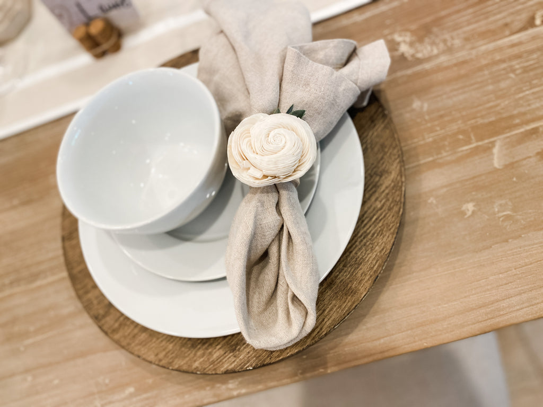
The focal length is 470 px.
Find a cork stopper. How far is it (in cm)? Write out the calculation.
Position in the image: (105, 34)
Opposite edges: (92, 20), (119, 49)
Apparent span = sqrt((119 - 92)^2 + (49 - 20)^2) = 40 px
Real span: about 4.5 cm
Distance = focal length * real span / apparent span = 470 * 4.5 / 40 = 52.9 cm
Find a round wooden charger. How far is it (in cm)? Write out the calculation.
Position in the image: (331, 289)
Opposite edges: (121, 345), (401, 199)
Apparent span = sqrt((401 - 121)^2 + (345 - 199)^2) = 316 px
Real span: about 26.7 cm
Distance = focal length * real span / apparent span = 470 * 26.7 / 316 = 39.7 cm
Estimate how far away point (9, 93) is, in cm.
56.8
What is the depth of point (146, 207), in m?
0.443
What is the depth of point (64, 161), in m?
0.393
